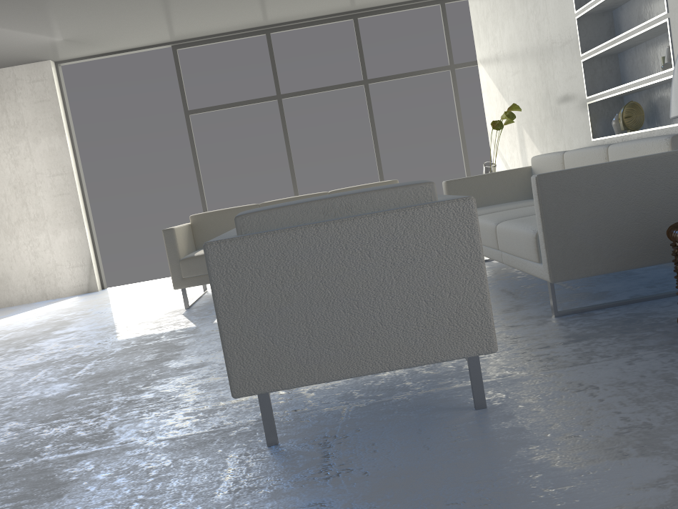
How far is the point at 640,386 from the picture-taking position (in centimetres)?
176

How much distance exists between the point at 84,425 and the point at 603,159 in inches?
105

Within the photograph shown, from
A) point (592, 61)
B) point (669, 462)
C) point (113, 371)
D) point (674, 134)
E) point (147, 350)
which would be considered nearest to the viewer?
point (669, 462)

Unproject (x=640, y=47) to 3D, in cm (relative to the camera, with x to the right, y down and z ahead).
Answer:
(167, -115, 352)

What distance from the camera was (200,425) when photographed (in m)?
2.04

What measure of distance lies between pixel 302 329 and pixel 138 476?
1.96 feet

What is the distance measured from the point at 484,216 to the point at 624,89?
98 cm

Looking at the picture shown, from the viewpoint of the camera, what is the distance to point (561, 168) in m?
3.77

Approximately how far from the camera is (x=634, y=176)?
252 cm

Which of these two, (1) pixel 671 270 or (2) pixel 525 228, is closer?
(2) pixel 525 228

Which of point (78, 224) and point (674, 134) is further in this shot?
point (78, 224)

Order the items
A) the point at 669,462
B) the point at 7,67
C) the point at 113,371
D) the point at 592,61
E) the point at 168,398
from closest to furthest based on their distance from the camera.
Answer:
the point at 669,462 < the point at 168,398 < the point at 113,371 < the point at 592,61 < the point at 7,67

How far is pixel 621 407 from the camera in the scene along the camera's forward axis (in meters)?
1.64

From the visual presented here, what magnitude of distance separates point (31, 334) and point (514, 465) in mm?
4113

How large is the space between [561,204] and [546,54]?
85.4 inches

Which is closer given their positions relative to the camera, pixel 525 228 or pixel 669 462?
pixel 669 462

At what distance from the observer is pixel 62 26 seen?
5.61m

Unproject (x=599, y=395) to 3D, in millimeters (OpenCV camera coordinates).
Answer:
(710, 384, 1742)

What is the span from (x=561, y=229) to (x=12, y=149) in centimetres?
611

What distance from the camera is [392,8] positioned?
22.4 feet

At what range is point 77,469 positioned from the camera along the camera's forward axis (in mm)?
1848

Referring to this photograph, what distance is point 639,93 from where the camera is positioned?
3.61m

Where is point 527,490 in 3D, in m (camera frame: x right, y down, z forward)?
(0.39, 0.49, 1.32)
